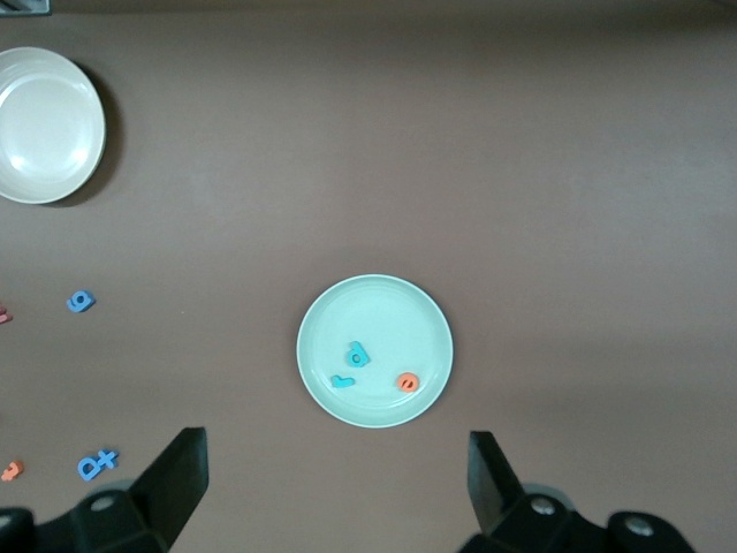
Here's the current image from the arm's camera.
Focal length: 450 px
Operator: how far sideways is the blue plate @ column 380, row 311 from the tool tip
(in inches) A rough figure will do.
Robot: Right by 1 in.
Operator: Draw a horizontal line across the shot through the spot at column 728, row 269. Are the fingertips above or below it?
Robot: Below.
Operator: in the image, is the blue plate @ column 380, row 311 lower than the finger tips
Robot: No.
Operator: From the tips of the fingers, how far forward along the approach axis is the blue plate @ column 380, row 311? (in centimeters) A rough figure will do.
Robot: 42 cm.
